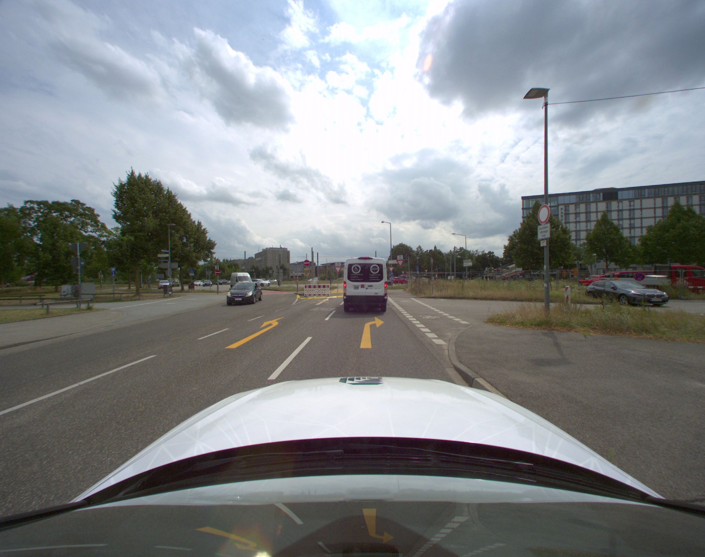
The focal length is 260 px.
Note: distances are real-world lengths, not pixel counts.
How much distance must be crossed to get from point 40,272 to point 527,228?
69.6 metres

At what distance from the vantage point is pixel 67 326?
32.5 ft

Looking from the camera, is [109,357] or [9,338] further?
[9,338]

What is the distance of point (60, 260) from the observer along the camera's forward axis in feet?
105

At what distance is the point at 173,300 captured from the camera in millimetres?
21983

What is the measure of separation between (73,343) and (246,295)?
32.4ft

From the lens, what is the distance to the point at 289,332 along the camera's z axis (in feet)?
25.5

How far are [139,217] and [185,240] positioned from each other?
633 inches

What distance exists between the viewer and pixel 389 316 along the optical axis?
10.7m

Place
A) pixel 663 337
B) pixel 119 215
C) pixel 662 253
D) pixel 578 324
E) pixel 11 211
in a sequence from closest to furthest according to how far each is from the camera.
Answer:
pixel 663 337 < pixel 578 324 < pixel 119 215 < pixel 11 211 < pixel 662 253

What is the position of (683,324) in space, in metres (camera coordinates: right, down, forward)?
(8.36, 1.21, 6.76)

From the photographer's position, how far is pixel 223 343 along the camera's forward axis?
6574mm

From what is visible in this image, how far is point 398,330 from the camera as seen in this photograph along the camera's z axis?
778 cm

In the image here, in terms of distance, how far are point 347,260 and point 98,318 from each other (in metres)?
11.7

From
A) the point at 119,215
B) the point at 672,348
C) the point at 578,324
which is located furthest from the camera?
the point at 119,215

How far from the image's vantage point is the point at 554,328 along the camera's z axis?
7.24 m

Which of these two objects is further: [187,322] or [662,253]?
[662,253]

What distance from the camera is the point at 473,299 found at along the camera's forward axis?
19.0 meters

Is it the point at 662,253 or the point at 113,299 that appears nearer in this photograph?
the point at 113,299

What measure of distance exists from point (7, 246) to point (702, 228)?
92544mm

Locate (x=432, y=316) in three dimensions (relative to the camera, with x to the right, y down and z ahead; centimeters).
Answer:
(309, 162, 1095)

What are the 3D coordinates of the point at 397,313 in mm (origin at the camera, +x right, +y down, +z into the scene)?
(1804, 1619, 11918)

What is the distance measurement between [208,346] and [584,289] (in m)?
24.3
